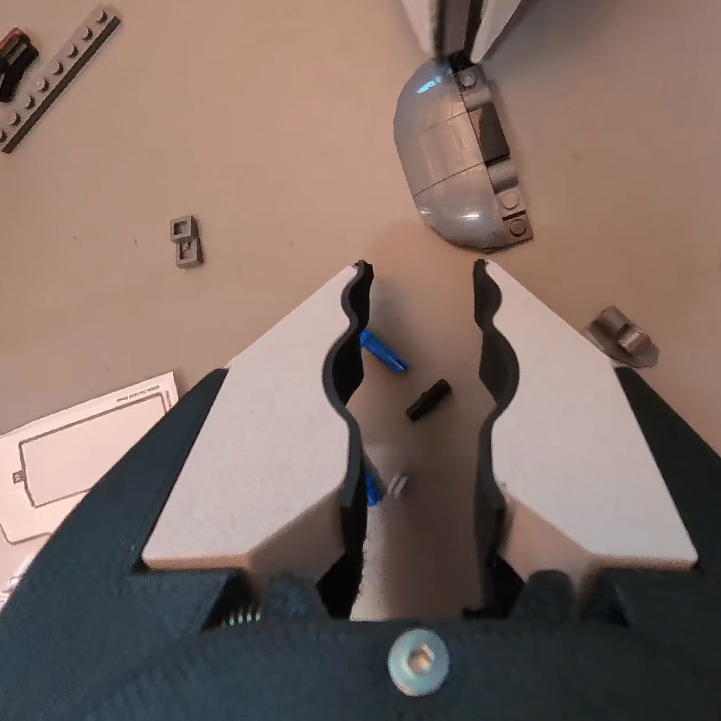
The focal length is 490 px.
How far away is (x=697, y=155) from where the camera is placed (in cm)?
13.3

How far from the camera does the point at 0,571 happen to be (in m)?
0.199

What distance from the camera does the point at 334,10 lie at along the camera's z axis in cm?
16.0

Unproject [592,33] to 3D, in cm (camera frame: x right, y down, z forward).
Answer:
(7.4, -10.4, 13.8)

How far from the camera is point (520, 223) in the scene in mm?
143

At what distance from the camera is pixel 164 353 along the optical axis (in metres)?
0.184

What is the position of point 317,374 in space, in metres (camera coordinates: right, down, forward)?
(-0.006, 0.002, 0.094)

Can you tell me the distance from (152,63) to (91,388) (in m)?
0.117

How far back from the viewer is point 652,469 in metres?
0.070

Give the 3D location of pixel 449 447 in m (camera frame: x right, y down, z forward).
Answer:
(0.031, 0.027, 0.160)

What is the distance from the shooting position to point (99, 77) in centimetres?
18.4

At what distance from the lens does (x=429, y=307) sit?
15.8cm

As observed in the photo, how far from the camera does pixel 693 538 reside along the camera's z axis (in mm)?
61
